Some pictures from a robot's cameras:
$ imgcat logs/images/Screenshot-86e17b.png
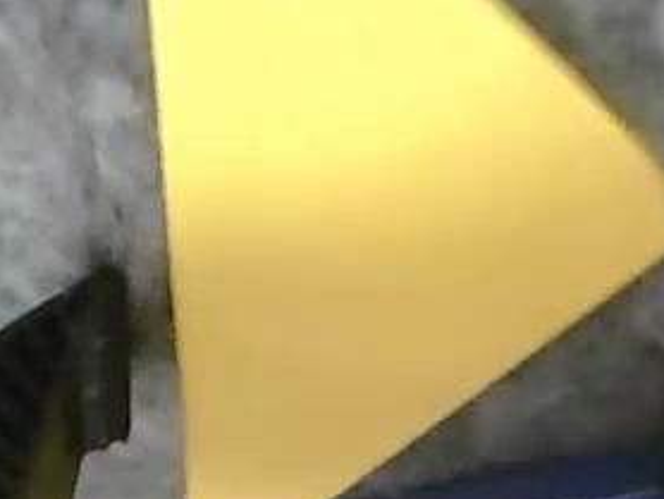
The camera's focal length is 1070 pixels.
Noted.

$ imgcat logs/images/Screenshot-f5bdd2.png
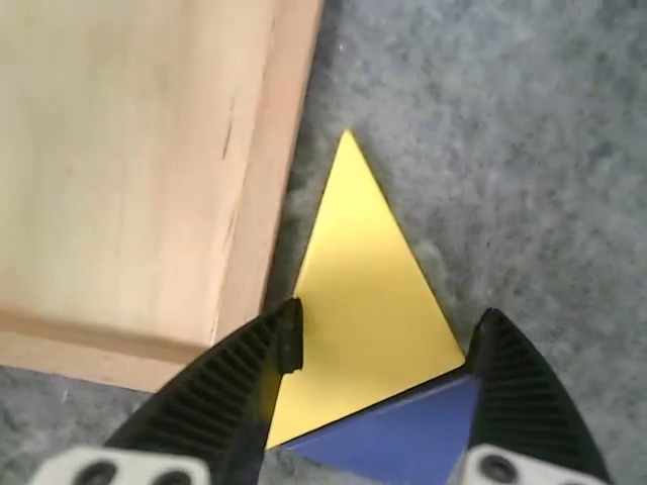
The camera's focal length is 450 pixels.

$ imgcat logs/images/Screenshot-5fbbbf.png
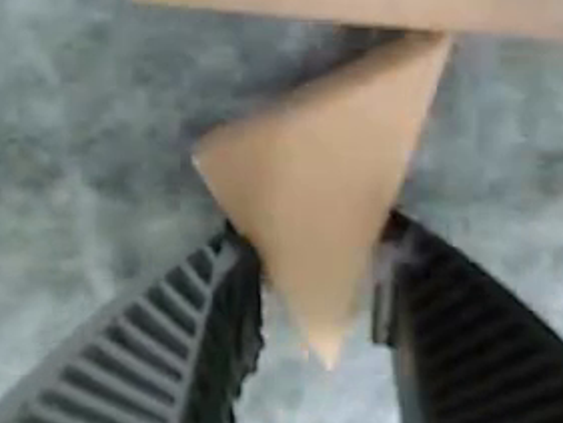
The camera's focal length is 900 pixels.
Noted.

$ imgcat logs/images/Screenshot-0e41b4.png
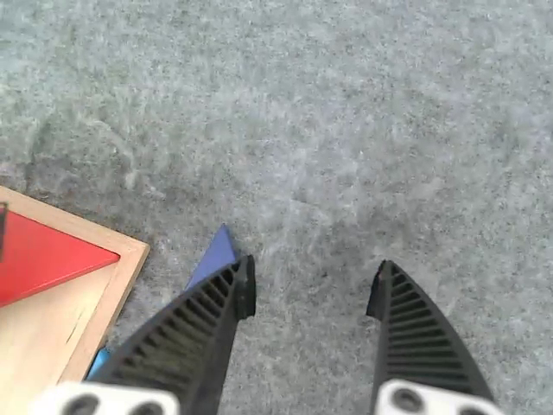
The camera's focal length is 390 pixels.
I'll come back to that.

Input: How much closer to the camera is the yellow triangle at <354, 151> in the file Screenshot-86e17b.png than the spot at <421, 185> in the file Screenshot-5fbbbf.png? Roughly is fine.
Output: 21mm.
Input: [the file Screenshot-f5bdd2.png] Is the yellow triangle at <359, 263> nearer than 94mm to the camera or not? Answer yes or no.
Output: No.
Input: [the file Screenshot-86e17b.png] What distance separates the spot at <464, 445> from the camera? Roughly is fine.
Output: 128mm.
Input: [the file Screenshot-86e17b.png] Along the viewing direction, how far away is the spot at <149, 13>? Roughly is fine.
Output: 95mm.
